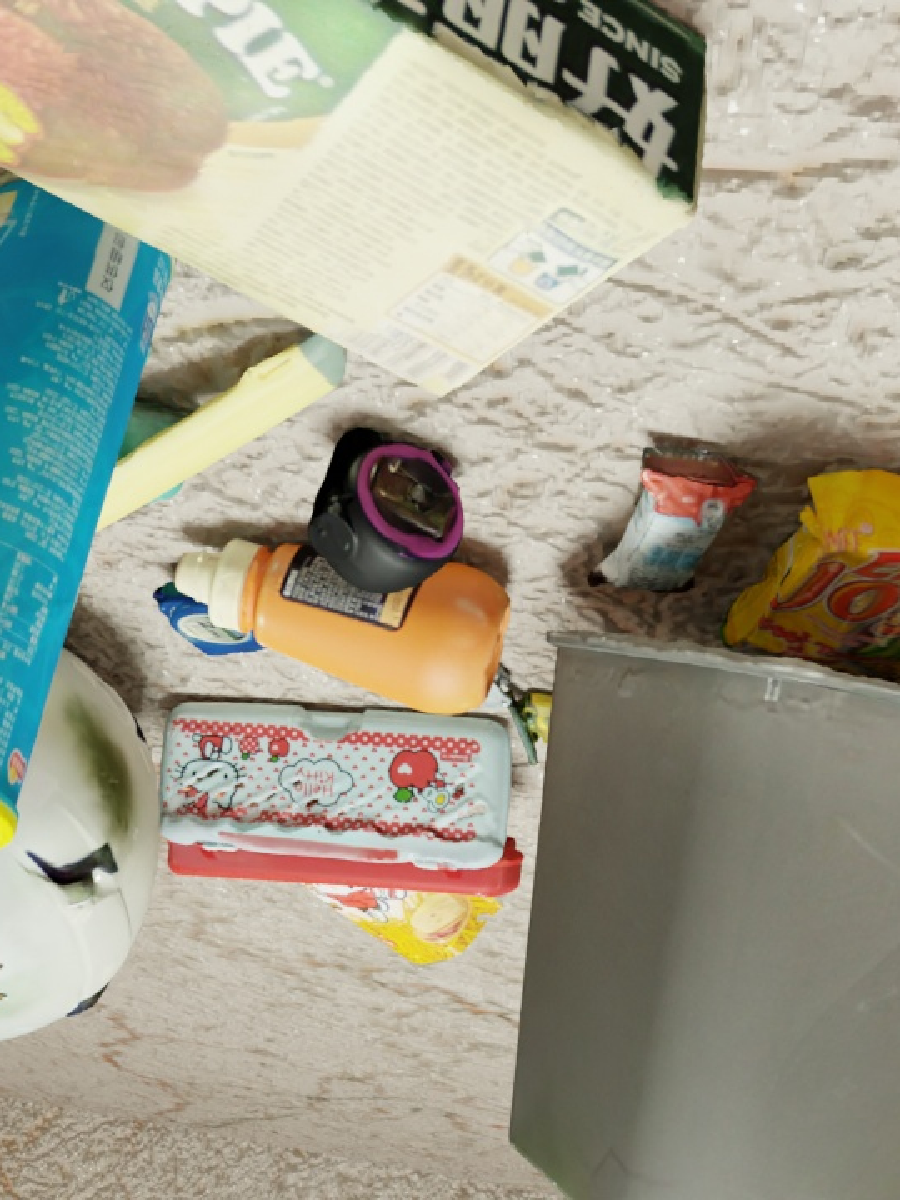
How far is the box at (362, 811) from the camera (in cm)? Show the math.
Opposite edges: (160, 784), (509, 807)
Actual span ≈ 19.9 cm
Apparent span = √((509 − 160)² + (807 − 784)²) = 350 px
Focal length ≈ 1530 px
Distance = focal length × actual span ÷ apparent span = 1530 × 19.9 ÷ 350 = 87.0 cm
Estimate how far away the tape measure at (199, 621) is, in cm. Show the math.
Opposite edges: (156, 590), (249, 652)
Actual span ≈ 5.4 cm
Apparent span = √((249 − 156)² + (652 − 590)²) = 112 px
Distance = focal length × actual span ÷ apparent span = 1530 × 5.4 ÷ 112 = 73.8 cm
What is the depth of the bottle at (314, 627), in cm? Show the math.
Opposite edges: (160, 589), (498, 667)
Actual span ≈ 15.4 cm
Apparent span = √((498 − 160)² + (667 − 589)²) = 347 px
Distance = focal length × actual span ÷ apparent span = 1530 × 15.4 ÷ 347 = 67.9 cm
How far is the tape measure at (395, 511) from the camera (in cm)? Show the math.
Opposite edges: (414, 442), (365, 590)
Actual span ≈ 6.1 cm
Apparent span = √((414 − 365)² + (590 − 442)²) = 156 px
Distance = focal length × actual span ÷ apparent span = 1530 × 6.1 ÷ 156 = 59.8 cm
